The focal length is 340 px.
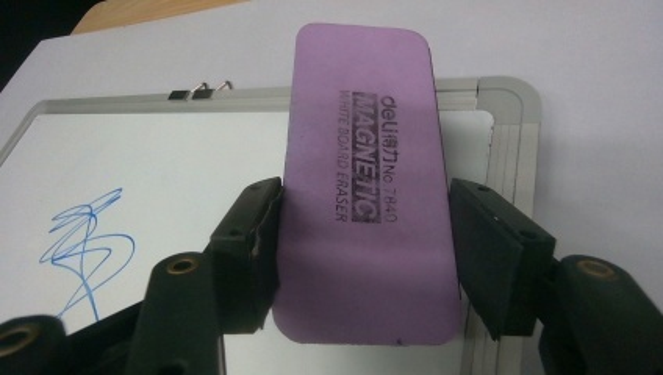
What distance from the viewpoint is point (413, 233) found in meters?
0.09

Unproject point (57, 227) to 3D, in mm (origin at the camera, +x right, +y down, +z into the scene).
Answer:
(-196, 29, 241)

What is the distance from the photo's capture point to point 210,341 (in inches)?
1.90

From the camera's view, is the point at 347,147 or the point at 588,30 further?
the point at 588,30

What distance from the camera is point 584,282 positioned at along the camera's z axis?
6.0 cm

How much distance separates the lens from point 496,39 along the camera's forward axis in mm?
175

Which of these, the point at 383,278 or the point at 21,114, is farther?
the point at 21,114

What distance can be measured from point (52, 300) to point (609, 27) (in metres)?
0.34

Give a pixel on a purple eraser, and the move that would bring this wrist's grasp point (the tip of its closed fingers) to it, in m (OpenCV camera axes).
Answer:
[363, 188], offset (0.000, -0.006, -0.018)

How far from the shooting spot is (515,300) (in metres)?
0.07

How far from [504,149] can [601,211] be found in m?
0.04

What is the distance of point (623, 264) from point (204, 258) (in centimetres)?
13.3

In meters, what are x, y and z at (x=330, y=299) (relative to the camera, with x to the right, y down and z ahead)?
(0.000, 0.028, 0.085)

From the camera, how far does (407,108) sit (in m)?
0.11

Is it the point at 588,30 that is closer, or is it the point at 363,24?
the point at 588,30

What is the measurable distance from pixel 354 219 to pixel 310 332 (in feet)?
0.10

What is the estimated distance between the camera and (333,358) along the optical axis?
130 millimetres

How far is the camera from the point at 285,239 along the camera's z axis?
0.292 ft
